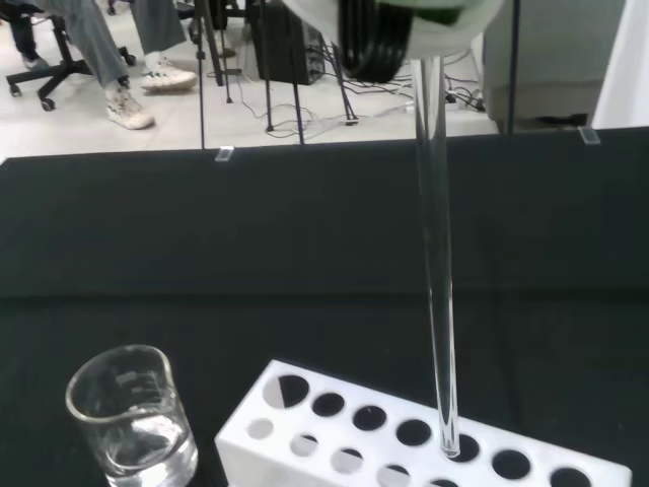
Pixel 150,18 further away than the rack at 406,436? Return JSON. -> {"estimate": true}
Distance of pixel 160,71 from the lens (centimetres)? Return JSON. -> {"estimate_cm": 316.8}
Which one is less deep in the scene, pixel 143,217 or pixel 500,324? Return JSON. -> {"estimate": "pixel 500,324"}
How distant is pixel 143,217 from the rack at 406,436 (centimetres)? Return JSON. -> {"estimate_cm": 49.6}
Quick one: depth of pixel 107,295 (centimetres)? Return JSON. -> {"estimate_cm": 65.1}
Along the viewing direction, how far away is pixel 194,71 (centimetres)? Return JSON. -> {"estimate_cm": 333.2}
